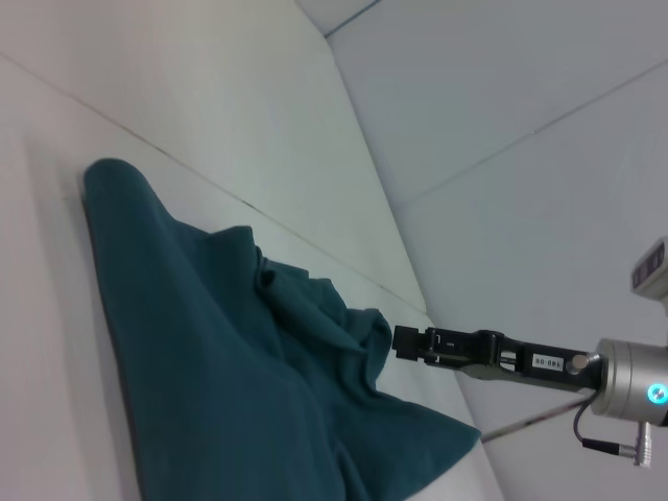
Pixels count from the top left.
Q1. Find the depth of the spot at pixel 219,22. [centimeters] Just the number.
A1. 72.1

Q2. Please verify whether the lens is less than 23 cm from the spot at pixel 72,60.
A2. no

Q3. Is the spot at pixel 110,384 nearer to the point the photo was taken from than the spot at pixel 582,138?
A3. yes

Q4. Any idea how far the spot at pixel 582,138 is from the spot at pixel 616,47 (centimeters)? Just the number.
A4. 14.3

